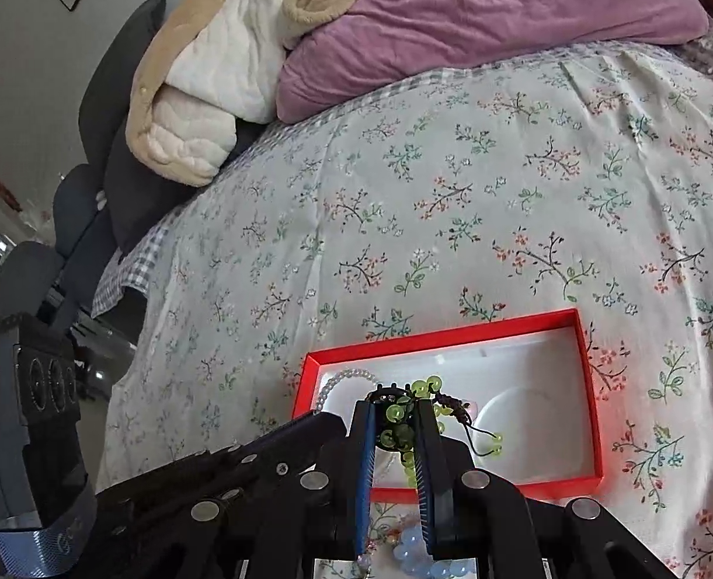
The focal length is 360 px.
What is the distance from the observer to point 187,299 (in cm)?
55.7

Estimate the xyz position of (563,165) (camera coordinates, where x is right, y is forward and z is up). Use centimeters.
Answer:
(18.8, 28.2, 12.1)

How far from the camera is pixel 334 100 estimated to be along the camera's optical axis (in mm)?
605

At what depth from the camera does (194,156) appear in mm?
693

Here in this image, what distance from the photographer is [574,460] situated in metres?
0.14

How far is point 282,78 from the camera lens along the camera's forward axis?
62.3 cm

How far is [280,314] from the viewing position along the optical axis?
14.84 inches

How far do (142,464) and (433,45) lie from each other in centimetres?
75.0

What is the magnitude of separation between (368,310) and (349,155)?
22.1 cm

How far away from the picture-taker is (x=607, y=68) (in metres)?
0.29

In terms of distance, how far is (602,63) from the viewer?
300 millimetres

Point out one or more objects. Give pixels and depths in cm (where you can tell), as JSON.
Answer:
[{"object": "green bead bracelet", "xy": [401, 426]}, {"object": "box", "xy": [441, 340], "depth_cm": 21.1}, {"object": "thin chain", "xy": [365, 577]}, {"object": "beige blanket", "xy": [207, 85], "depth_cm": 61.3}]

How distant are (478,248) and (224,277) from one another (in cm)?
35.6

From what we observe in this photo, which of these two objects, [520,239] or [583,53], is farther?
[583,53]

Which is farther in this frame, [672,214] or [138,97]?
[138,97]

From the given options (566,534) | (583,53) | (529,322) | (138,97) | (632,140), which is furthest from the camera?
(138,97)

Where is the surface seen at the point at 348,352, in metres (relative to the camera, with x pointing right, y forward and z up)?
(-0.006, 0.240, -0.043)

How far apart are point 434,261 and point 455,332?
0.379 ft
